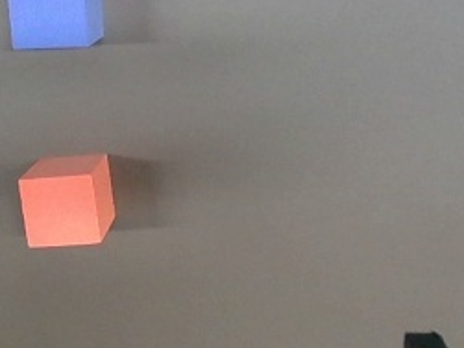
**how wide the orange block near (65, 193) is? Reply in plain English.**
7.3 centimeters, roughly.

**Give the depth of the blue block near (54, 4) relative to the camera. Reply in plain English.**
About 55.6 centimeters.

